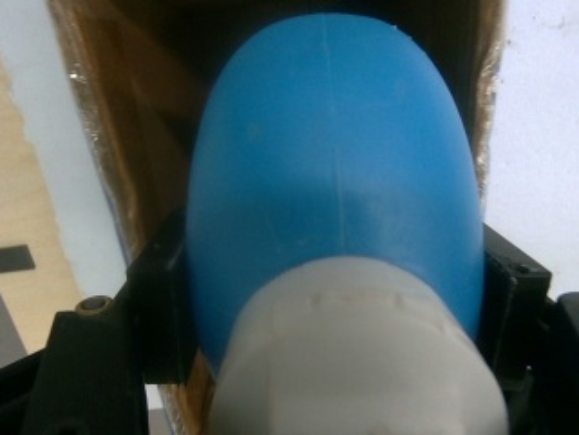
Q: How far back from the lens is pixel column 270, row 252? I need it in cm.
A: around 6.9 cm
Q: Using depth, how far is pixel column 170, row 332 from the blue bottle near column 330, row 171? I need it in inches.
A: around 1.7 in
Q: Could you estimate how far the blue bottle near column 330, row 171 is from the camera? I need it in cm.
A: around 6.9 cm
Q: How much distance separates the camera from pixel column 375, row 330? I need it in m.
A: around 0.051 m
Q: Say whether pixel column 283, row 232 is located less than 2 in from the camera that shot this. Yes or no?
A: no
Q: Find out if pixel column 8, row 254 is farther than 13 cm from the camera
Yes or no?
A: yes
